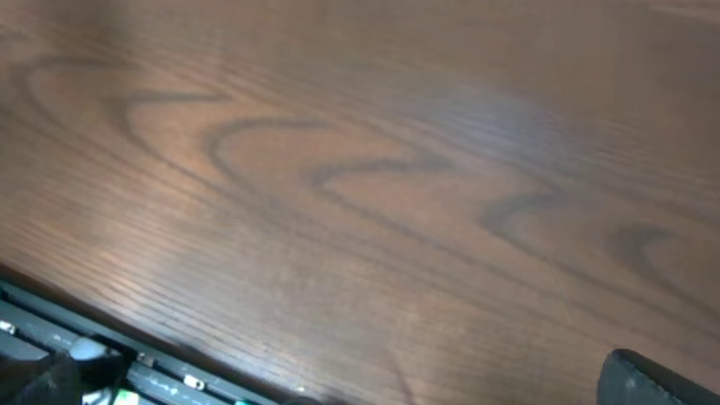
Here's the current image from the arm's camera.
The range from the camera to the surface at (326, 7) is 466 millimetres.
The segment joining the surface at (61, 290) and the surface at (119, 283) has a length of 49 millimetres.
Between the surface at (138, 63) and the surface at (393, 295), the more distant from the lens is the surface at (138, 63).
The 3D distance between the surface at (138, 63) and the surface at (313, 111) comes to 170 millimetres.
The surface at (119, 283) lies at roughly 413 millimetres from the camera.
The depth of the surface at (313, 111) is 438 millimetres.
From the viewpoint of this photo, the surface at (281, 170) is 427 millimetres away.
